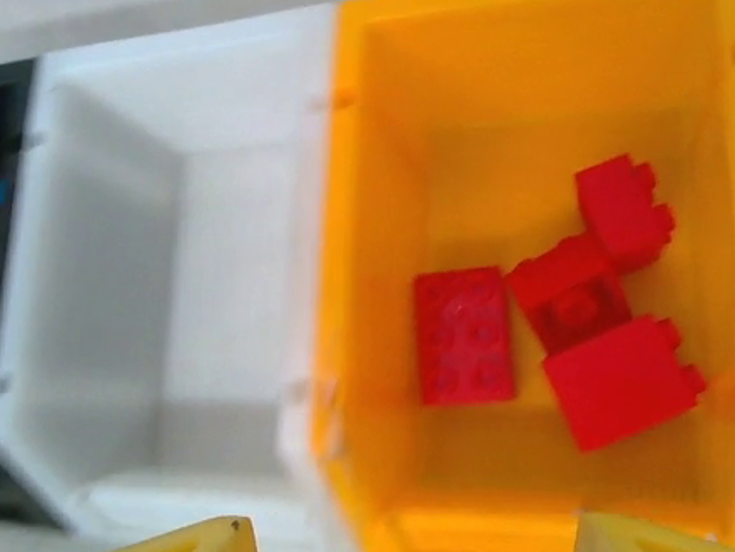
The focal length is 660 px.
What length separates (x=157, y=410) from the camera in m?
0.289

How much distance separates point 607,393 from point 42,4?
1.202 ft

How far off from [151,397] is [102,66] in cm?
13.5

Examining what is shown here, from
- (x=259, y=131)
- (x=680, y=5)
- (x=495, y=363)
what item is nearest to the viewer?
(x=680, y=5)

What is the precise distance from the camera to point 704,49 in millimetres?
198

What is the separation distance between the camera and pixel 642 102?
0.240 m

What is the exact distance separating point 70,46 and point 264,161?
15.0cm

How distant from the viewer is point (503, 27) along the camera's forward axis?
0.674 ft

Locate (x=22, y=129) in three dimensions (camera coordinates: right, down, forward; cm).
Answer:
(-12.7, -5.4, 24.9)

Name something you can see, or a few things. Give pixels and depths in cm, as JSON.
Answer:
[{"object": "orange bin", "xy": [378, 149], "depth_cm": 21.4}, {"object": "white bin", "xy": [161, 283], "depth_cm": 29.5}]

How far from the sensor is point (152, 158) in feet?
0.951

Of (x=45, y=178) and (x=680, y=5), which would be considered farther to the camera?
(x=45, y=178)

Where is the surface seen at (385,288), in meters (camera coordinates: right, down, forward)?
(0.006, 0.004, 0.216)

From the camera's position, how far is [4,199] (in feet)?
0.799

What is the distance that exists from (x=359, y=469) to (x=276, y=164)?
0.505 feet

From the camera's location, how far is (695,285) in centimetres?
22.3

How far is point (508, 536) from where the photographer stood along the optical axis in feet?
0.636

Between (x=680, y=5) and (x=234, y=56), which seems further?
(x=234, y=56)
